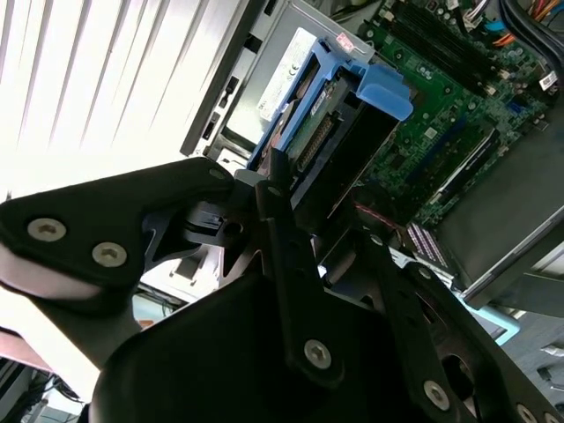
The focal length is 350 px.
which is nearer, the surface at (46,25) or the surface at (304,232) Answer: the surface at (304,232)
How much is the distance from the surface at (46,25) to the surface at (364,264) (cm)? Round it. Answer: about 49 cm
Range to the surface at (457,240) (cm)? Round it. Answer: about 46 cm
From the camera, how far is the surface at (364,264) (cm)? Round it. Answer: about 11 cm
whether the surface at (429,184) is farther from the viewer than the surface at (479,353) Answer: yes
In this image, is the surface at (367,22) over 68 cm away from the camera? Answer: no
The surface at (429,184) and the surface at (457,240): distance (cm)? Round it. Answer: about 9 cm
